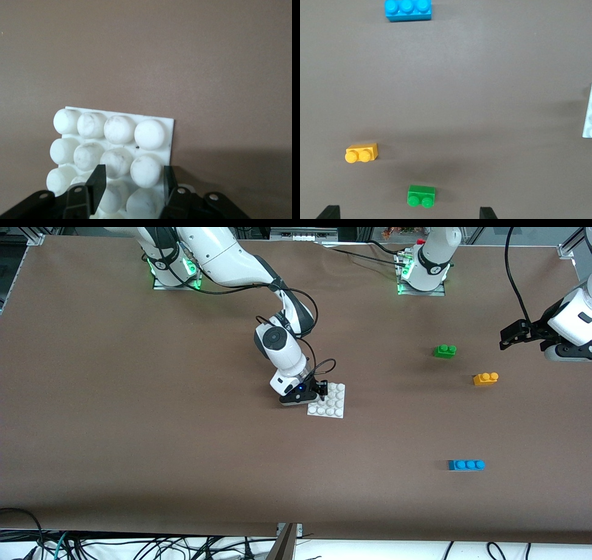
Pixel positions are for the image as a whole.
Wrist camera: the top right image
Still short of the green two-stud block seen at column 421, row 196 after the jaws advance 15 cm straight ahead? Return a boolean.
True
